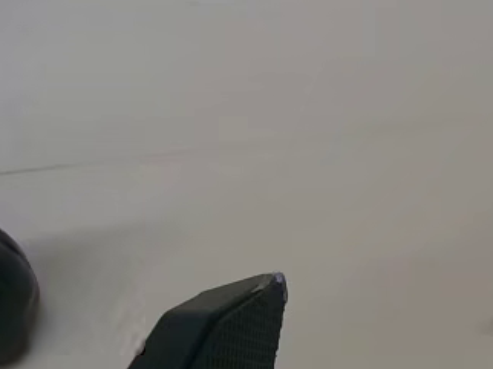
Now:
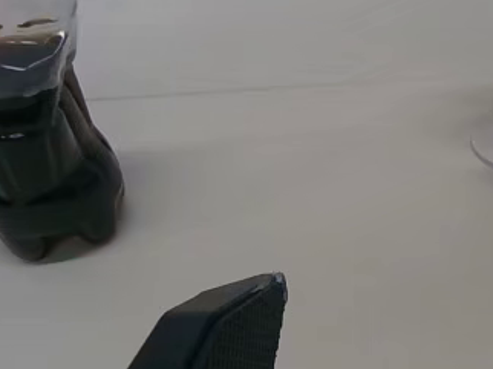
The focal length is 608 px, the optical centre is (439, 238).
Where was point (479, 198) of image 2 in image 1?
[447, 274]
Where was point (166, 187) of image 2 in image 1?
[89, 283]
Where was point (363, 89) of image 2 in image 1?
[313, 145]
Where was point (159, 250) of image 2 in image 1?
[82, 367]
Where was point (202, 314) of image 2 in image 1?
on the gripper
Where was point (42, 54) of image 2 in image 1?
out of view
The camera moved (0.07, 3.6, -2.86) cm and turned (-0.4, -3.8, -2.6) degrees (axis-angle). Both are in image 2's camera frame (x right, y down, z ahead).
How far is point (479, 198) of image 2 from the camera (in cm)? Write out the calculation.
Match in image 1: (447, 274)
Lens distortion: small
Without the rotation = (447, 274) rotated by (0.4, 3.8, 2.6) degrees = (486, 271)
Parallax in y = 271 − 198 = 73 px
Pixels from centre = 271 − 238 = 33 px
Depth = (focal length × move down − pixels from centre × move ahead) ÷ parallax = (608 × 3.6 − 33 × (-2.86)) ÷ 73 = (2188.8 − (-94.38)) ÷ 73 = 2283.18 ÷ 73 = 31.3 cm
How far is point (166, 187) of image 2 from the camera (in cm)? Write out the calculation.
Match in image 1: (89, 283)
Lens distortion: small
Without the rotation = (89, 283) rotated by (0.4, 3.8, 2.6) degrees = (139, 263)
Parallax in y = 263 − 187 = 76 px
Pixels from centre = 263 − 238 = 25 px
Depth = (focal length × move down − pixels from centre × move ahead) ÷ parallax = (608 × 3.6 − 25 × (-2.86)) ÷ 76 = (2188.8 − (-71.5)) ÷ 76 = 2260.3 ÷ 76 = 29.7 cm
